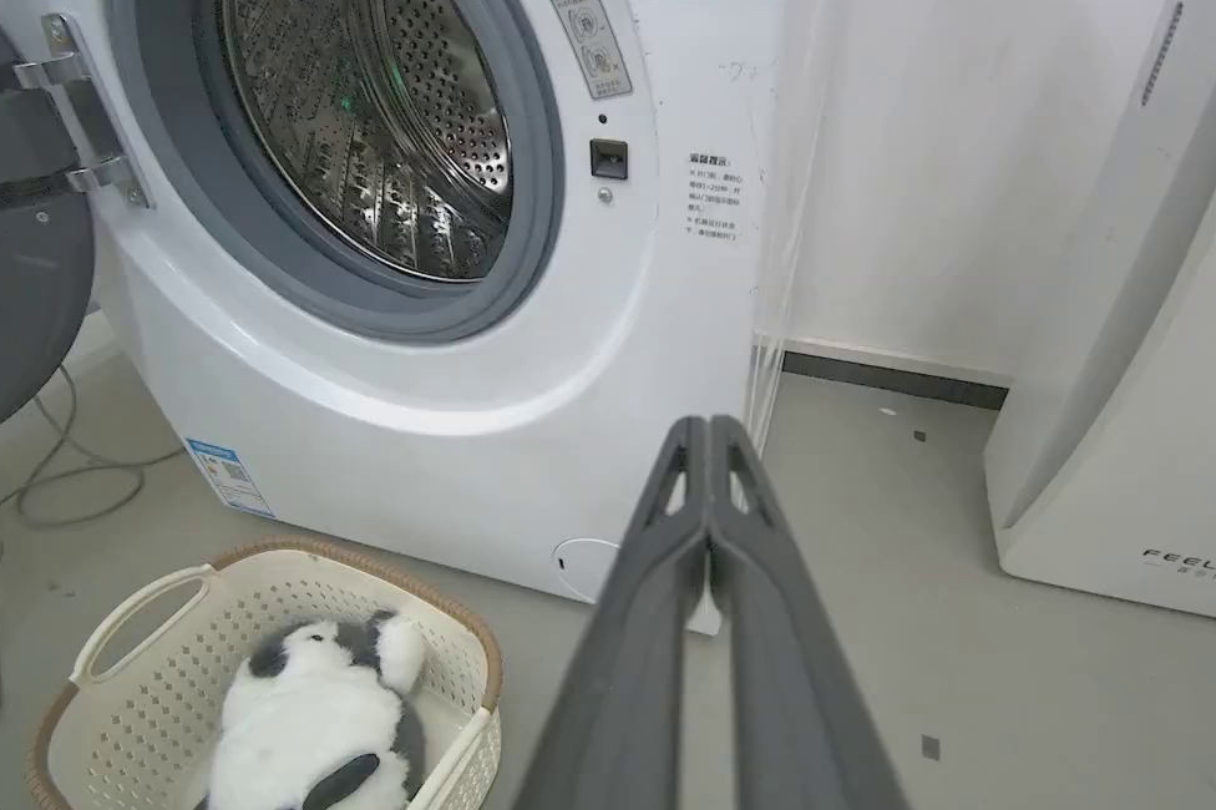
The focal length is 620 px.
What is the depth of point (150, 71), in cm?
41.9
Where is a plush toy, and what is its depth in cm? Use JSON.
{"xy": [319, 739], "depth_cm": 43.7}
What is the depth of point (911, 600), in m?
0.699
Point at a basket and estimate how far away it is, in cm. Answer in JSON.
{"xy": [120, 755], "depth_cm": 45.6}
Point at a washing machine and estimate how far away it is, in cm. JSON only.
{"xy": [208, 151], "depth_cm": 47.6}
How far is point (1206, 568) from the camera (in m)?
0.619
